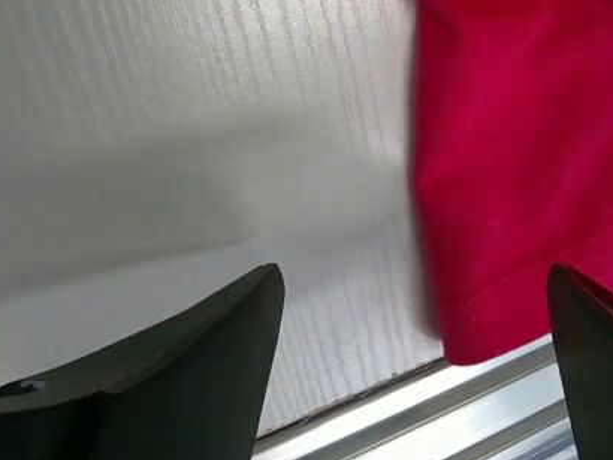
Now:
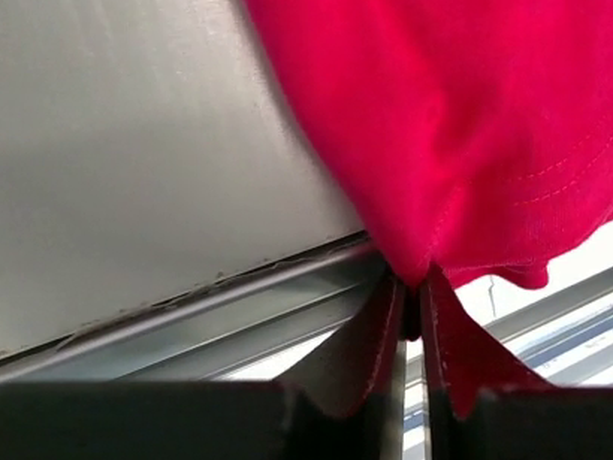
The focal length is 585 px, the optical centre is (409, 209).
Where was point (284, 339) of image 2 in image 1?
[429, 415]
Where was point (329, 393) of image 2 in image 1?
on the gripper
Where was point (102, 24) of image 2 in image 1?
[348, 231]
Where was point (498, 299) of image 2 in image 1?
hidden
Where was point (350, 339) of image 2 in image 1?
on the gripper
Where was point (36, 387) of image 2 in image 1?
on the gripper
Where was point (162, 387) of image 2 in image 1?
on the gripper
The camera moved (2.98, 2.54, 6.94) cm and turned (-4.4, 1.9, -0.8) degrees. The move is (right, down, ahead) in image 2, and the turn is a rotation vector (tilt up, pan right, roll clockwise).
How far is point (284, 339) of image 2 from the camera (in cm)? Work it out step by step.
Same point in image 1: (429, 415)
Lens distortion: small
Without the rotation = (429, 415) rotated by (4.4, -1.9, 0.8) degrees = (407, 366)
Disparity in x = 407 − 284 = 123 px
Pixels from centre = 407 − 409 = -2 px
Depth = (focal length × move right − pixels from centre × move ahead) / disparity = (585 × 2.98 − (-2) × 6.94) / 123 = (1743.3 − (-13.88)) / 123 = 1757.18 / 123 = 14.3 cm
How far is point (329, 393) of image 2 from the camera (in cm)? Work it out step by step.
Same point in image 1: it moves with the camera, so can't triangulate
Depth by eye ≈ 7.1 cm
